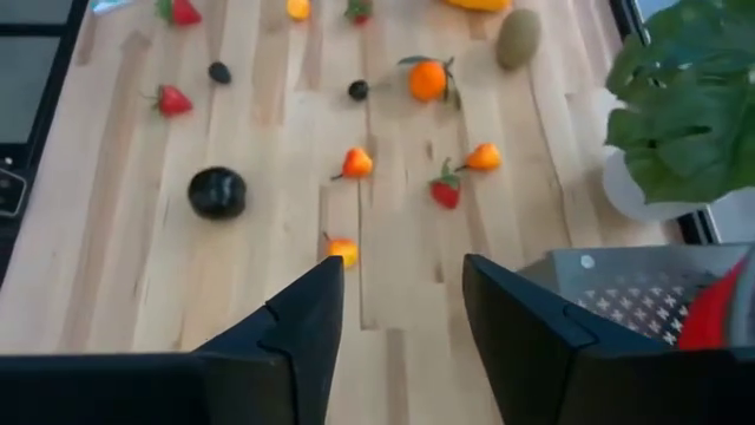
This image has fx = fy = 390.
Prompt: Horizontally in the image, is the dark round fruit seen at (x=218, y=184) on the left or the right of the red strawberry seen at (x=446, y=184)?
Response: left

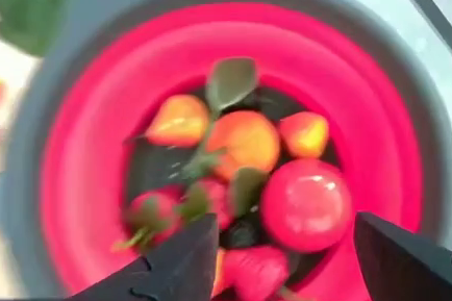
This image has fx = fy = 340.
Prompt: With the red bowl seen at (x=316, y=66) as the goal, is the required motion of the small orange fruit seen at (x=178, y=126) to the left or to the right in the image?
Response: right

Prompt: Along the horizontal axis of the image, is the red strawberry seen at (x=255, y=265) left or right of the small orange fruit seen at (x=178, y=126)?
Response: right

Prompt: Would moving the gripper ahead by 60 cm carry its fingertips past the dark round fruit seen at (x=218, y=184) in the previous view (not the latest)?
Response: yes

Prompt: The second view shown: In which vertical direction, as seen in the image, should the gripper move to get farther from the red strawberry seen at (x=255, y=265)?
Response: up

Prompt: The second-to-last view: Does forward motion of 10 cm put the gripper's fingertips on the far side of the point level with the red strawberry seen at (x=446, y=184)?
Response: no

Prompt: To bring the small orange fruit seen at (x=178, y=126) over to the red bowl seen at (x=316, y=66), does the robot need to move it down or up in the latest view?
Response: up

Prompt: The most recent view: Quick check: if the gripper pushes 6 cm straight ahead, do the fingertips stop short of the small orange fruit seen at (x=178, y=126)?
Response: yes

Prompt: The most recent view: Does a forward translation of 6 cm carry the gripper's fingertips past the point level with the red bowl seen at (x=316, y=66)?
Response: no

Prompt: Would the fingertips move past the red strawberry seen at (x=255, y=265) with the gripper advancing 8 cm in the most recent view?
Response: yes

